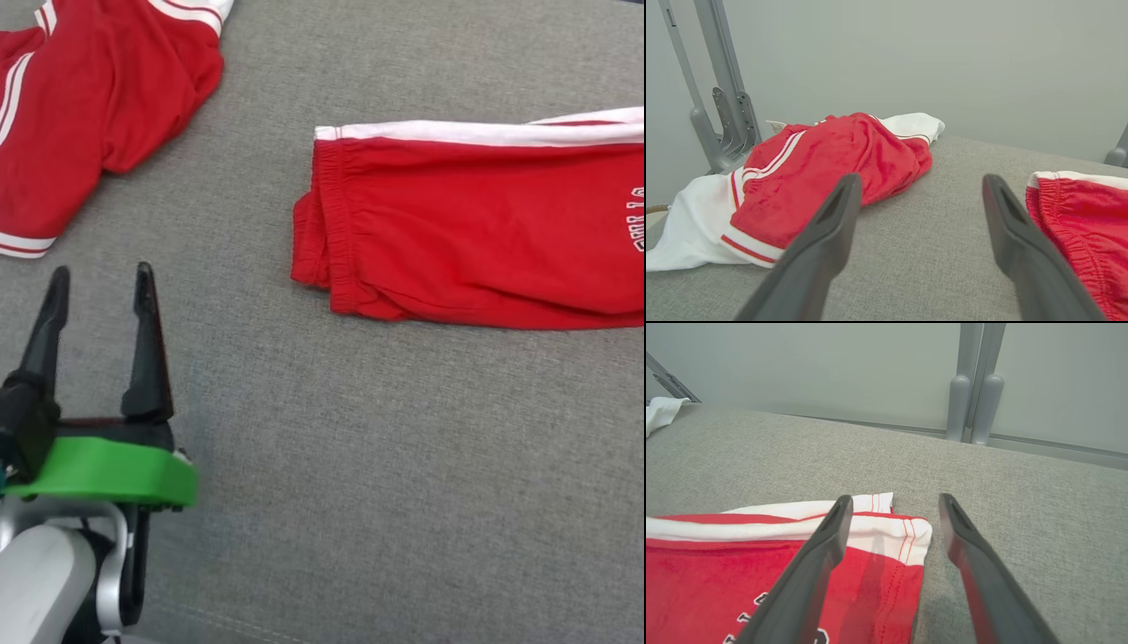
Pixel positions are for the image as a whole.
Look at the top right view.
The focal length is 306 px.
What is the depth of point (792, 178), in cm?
26.8
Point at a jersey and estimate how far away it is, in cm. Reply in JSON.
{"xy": [825, 165], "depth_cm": 27.7}
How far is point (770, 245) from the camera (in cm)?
22.3
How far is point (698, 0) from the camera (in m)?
0.630
